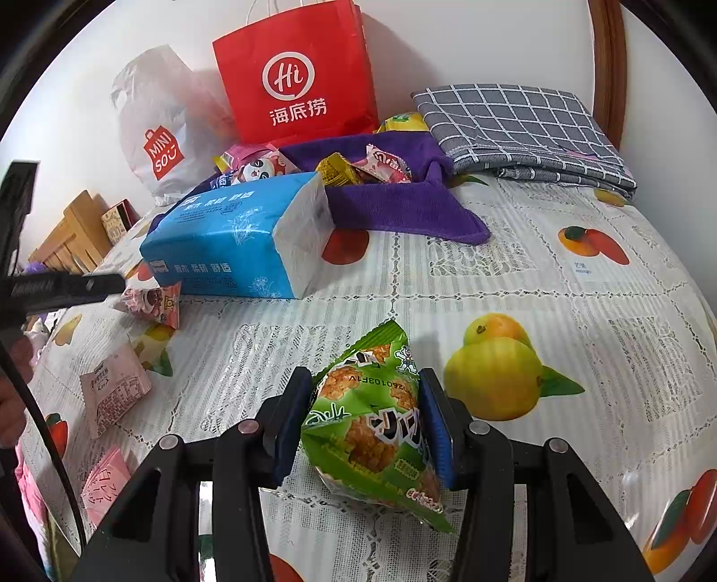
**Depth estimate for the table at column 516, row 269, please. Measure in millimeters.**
172 millimeters.

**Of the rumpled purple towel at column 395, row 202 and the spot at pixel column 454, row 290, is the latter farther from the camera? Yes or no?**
No.

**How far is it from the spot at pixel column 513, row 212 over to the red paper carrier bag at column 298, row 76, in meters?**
0.351 meters.

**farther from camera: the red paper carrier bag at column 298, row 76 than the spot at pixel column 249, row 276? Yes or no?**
Yes.

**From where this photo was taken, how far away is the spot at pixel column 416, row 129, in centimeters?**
33.8 centimeters.

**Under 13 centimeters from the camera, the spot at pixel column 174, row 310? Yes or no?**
No.

